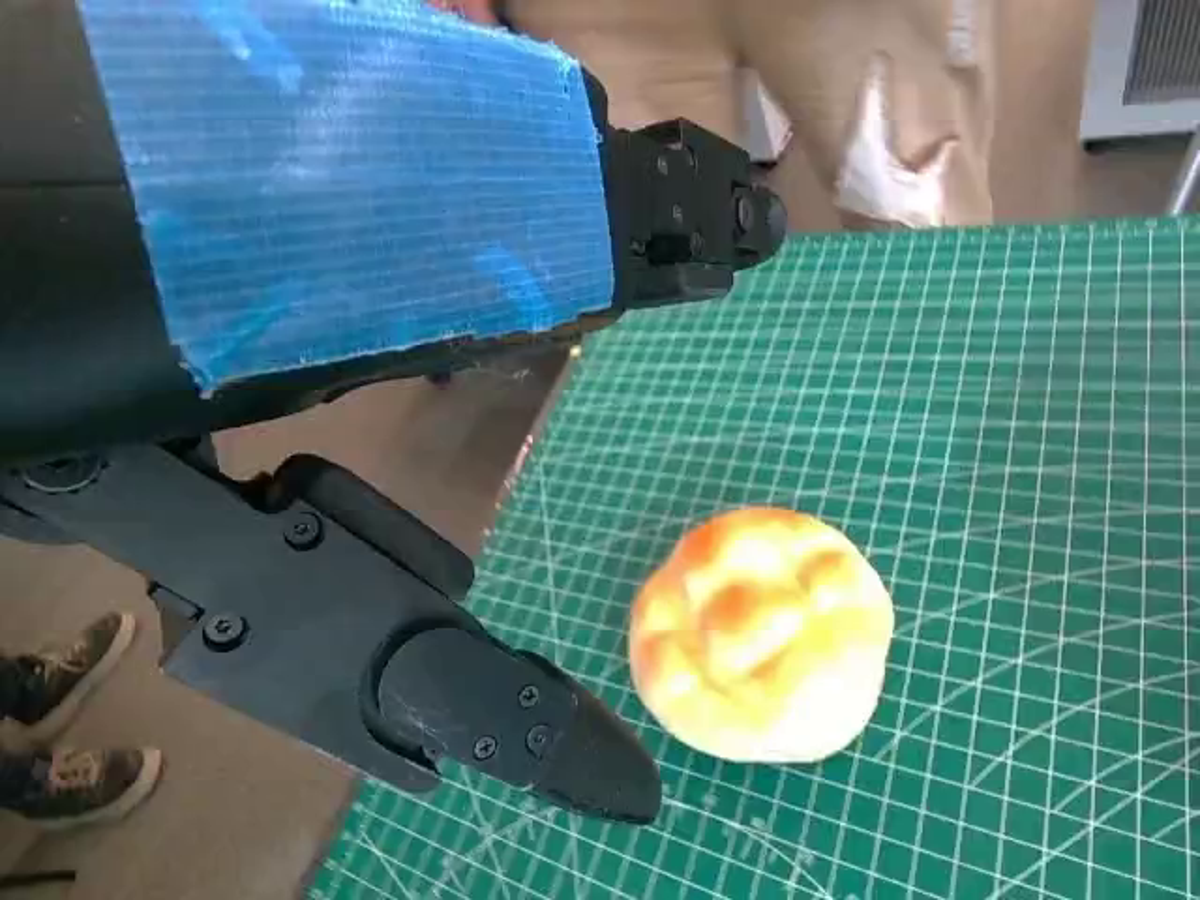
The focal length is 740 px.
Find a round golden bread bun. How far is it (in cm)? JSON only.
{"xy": [760, 629], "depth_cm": 20.3}
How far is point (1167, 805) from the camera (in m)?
0.18
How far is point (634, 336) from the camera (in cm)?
35.9
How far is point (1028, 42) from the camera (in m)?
1.61
